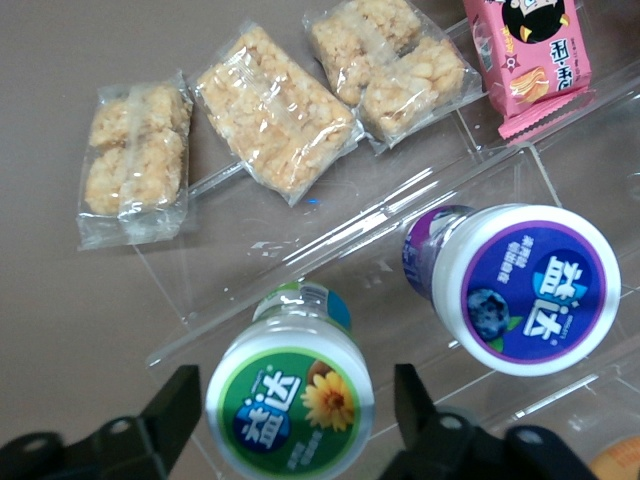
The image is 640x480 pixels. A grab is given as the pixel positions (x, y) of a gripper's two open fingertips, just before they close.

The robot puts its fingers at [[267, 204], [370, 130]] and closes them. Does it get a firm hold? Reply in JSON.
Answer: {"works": false, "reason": "blocked"}

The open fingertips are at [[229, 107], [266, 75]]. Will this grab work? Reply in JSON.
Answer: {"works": false, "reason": "too_narrow"}

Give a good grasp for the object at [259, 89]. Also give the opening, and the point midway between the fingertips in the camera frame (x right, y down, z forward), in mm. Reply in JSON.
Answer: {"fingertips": [[243, 180], [309, 64]], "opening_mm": 90, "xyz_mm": [-33, -80, 263]}

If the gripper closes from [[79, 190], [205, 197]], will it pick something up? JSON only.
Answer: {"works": true}

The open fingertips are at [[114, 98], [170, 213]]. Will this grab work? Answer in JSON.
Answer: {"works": false, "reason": "finger_hits_object"}

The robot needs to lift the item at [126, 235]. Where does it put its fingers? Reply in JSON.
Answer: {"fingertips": [[81, 158], [204, 153]]}

